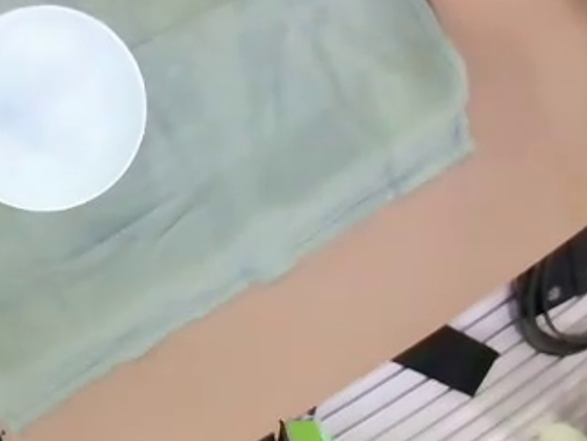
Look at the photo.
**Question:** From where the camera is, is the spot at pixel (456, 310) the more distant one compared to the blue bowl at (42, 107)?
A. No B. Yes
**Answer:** B.

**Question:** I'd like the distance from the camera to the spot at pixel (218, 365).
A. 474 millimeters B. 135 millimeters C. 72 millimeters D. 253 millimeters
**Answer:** A.

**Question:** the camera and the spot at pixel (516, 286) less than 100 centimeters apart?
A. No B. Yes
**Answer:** B.

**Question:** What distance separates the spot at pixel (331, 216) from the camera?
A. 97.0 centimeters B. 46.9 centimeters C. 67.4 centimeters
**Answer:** B.

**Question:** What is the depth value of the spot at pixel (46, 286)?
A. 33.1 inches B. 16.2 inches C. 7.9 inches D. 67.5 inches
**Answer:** B.

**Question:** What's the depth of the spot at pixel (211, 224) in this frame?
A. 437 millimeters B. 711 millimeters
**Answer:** A.

